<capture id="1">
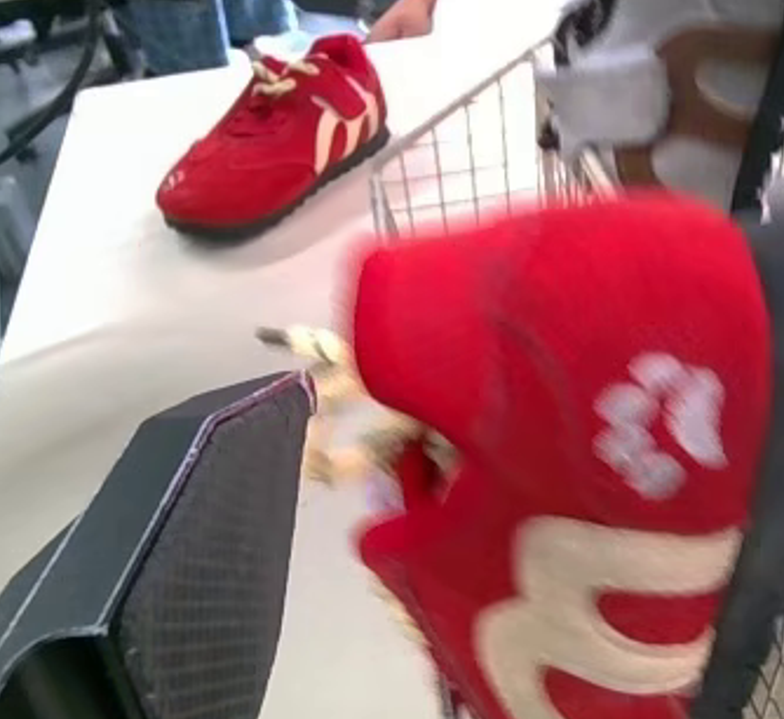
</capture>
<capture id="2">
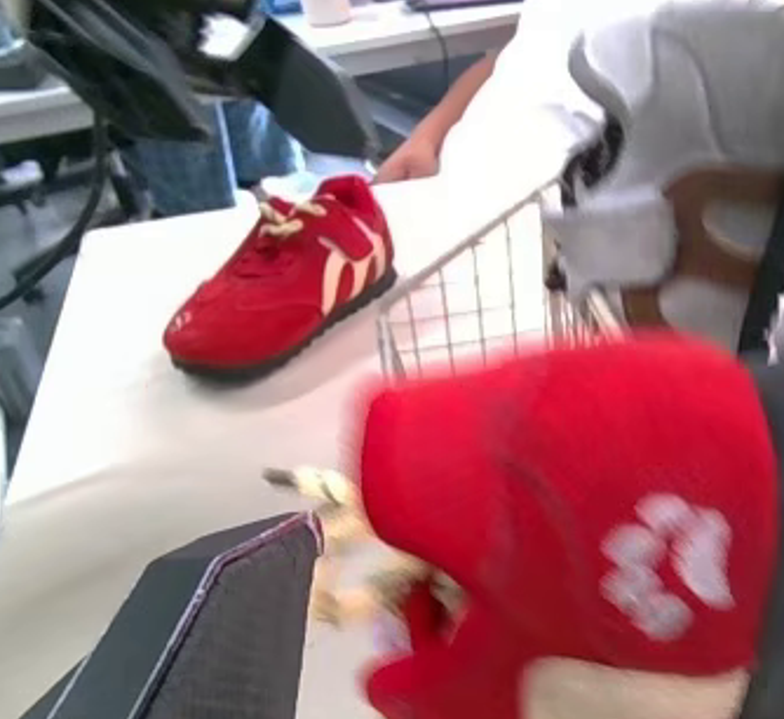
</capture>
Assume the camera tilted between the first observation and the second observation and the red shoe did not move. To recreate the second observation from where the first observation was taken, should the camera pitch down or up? Up.
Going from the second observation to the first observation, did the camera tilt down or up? Down.
